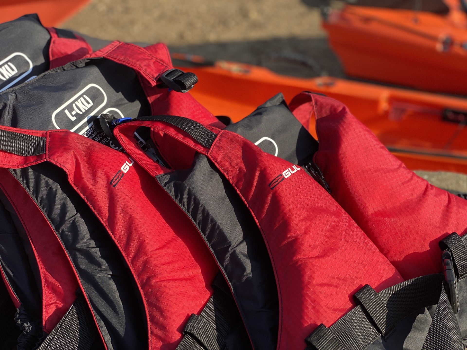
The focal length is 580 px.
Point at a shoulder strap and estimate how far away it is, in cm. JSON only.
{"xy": [136, 58], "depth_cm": 84.1}
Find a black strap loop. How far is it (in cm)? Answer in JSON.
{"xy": [186, 127], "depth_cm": 75.0}
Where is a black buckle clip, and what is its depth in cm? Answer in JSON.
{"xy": [450, 278], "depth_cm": 70.7}
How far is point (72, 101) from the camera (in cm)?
80.7
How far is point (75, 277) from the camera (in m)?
0.744
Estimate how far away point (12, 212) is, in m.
0.771
